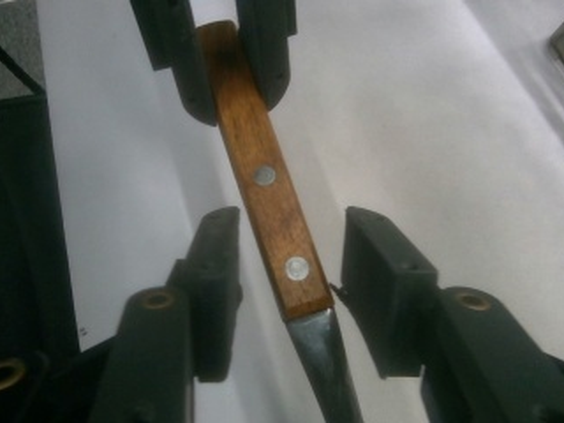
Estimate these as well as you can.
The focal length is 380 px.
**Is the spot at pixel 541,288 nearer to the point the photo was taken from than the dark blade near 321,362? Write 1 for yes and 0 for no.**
0

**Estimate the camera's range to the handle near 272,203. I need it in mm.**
100 mm.

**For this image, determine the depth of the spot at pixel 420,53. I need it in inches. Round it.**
8 in.

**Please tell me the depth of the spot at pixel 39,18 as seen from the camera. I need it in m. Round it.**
0.18 m.

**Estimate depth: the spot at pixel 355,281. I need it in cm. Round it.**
9 cm.

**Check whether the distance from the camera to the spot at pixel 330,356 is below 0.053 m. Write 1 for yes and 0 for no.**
0

